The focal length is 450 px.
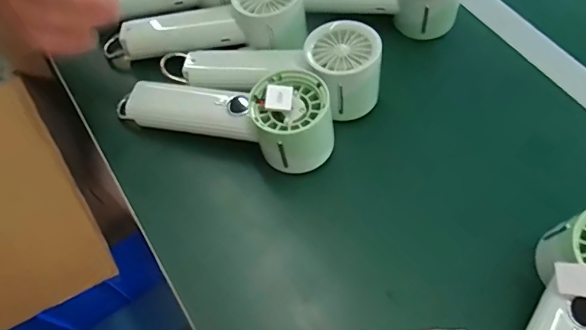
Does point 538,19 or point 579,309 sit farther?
point 538,19

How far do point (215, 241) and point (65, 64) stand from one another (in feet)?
0.717

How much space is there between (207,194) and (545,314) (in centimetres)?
27.7

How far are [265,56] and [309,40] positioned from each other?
0.051 m

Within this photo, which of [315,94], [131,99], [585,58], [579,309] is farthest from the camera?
[585,58]

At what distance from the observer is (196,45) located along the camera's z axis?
1.392 ft

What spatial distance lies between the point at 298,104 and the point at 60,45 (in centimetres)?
20.2

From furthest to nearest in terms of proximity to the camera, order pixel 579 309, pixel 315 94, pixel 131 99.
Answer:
pixel 131 99
pixel 315 94
pixel 579 309

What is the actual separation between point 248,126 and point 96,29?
0.147m

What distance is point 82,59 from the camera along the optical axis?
428 millimetres

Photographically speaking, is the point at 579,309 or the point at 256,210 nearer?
the point at 579,309

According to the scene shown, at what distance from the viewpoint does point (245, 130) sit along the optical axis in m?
0.367

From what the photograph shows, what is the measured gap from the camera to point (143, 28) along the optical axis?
1.393ft

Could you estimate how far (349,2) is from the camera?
1.426 ft

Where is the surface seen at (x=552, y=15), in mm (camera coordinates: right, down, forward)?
(722, -416, 1248)

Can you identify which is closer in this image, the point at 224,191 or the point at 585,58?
the point at 224,191

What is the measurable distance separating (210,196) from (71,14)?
183mm

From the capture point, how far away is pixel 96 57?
431 mm

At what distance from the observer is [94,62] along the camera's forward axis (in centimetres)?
43.3

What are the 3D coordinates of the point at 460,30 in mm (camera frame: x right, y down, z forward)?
(171, -137, 456)

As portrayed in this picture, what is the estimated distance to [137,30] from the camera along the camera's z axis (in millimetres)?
424

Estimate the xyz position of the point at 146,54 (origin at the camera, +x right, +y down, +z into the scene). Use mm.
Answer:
(-140, -105, 428)

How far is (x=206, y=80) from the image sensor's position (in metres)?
0.402
